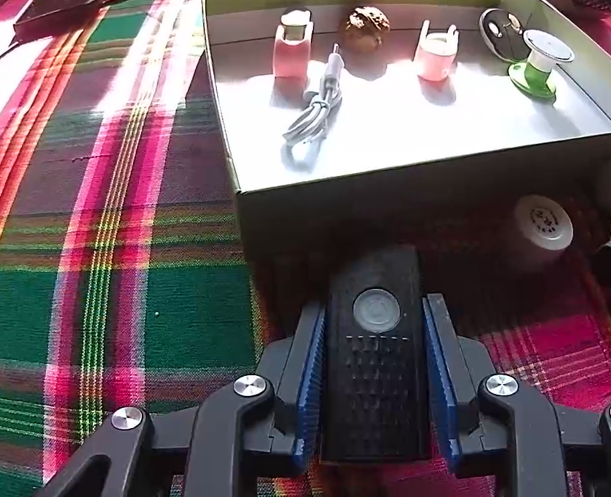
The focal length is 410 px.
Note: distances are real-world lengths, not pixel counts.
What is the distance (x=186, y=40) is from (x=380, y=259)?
0.19m

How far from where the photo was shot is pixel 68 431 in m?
0.11

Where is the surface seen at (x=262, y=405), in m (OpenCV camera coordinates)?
(-0.010, 0.032, 0.080)

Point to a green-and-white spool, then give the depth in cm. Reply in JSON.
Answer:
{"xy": [540, 65], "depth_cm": 19.6}

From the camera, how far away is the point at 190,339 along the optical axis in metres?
0.13

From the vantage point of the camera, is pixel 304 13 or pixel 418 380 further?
pixel 304 13

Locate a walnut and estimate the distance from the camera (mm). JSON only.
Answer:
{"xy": [368, 26], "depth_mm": 199}

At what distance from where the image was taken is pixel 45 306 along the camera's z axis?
13.1 cm

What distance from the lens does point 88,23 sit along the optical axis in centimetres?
23.5

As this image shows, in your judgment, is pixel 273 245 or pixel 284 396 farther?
pixel 273 245

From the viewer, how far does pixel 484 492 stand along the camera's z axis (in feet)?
0.34

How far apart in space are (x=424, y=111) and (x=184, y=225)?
12.8cm

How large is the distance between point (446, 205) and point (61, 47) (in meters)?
0.26

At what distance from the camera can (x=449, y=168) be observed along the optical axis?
0.425 ft

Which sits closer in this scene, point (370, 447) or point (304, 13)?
point (370, 447)

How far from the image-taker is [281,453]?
0.07 metres

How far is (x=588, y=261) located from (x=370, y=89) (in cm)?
13.6

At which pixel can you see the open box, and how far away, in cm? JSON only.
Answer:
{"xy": [440, 186], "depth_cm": 13.6}

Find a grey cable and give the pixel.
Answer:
[317,111]

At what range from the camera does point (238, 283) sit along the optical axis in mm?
141

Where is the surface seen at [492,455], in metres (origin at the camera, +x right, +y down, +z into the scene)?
(0.033, 0.040, 0.065)
